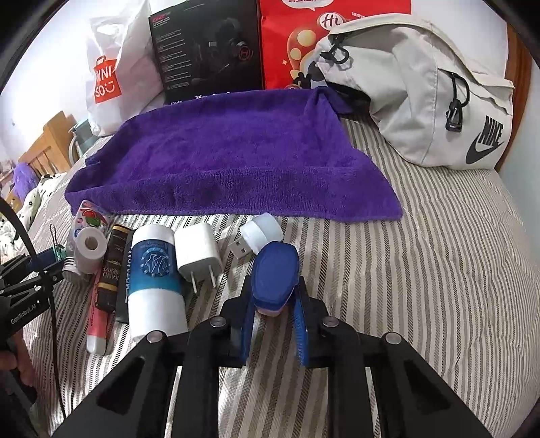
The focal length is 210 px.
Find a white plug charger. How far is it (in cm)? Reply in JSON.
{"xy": [199, 255], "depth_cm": 11.7}
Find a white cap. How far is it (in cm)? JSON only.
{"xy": [263, 231], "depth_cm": 12.8}
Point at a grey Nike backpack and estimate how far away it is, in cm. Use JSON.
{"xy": [422, 94], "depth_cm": 13.3}
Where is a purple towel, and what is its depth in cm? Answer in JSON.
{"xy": [236, 161], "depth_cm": 20.0}
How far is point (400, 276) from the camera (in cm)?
12.3
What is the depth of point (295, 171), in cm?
13.6
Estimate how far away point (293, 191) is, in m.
0.144
